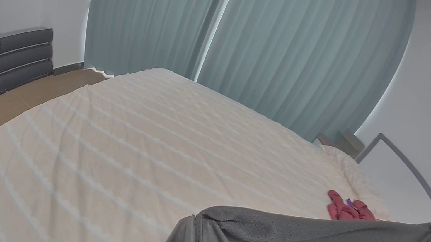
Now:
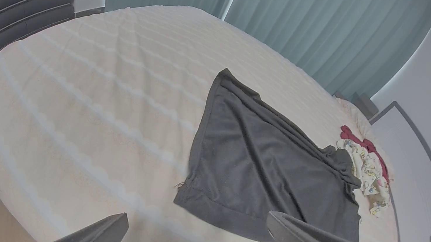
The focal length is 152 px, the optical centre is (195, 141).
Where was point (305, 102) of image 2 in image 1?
[285, 183]
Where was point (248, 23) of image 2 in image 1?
[223, 78]
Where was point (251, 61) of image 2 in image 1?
[220, 146]
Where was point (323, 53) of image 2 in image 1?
[301, 99]
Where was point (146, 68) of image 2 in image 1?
[82, 216]
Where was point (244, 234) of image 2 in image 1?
out of view
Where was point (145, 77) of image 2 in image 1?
[80, 233]
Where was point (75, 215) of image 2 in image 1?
out of view
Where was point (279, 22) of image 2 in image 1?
[253, 74]
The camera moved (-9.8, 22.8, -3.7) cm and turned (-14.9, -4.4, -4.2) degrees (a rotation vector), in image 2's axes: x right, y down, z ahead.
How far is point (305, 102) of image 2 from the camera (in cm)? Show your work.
Same point in image 1: (285, 183)
Lens distortion: too large to triangulate
Depth by eye ~ 57.1 cm
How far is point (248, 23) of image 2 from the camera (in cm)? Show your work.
Same point in image 1: (223, 78)
Lens distortion: too large to triangulate
Depth by eye ~ 116.8 cm
